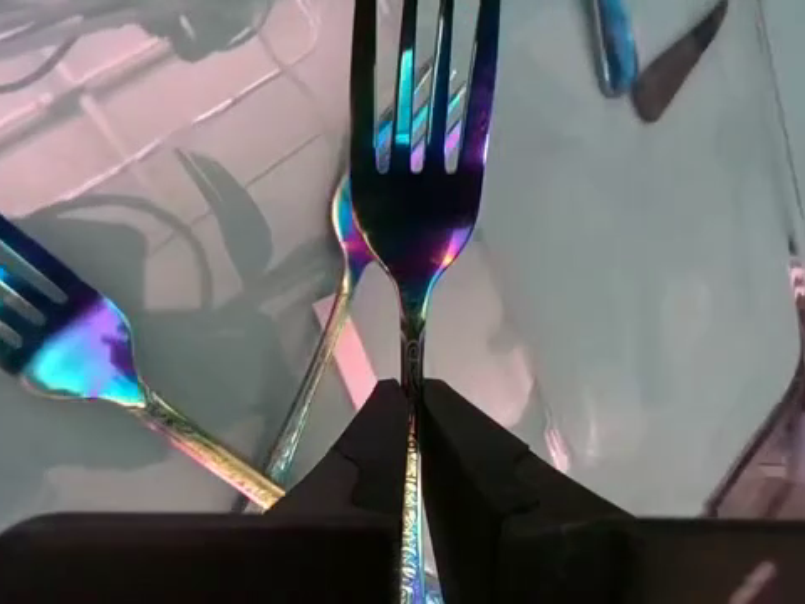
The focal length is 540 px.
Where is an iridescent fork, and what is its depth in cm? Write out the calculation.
Pixel: (47, 334)
Edges: (8, 372), (73, 272)
Size in the image = √((73 - 8)² + (372 - 272)²) = 119 px
Actual size ≈ 2.6 cm
Depth = focal length · actual size / size in the image = 540 · 2.6 / 119 = 11.8 cm
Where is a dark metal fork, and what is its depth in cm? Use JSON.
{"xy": [413, 207], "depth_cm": 10.2}
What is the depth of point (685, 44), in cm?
22.6
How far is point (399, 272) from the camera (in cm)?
10.4
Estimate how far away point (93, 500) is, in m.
0.136
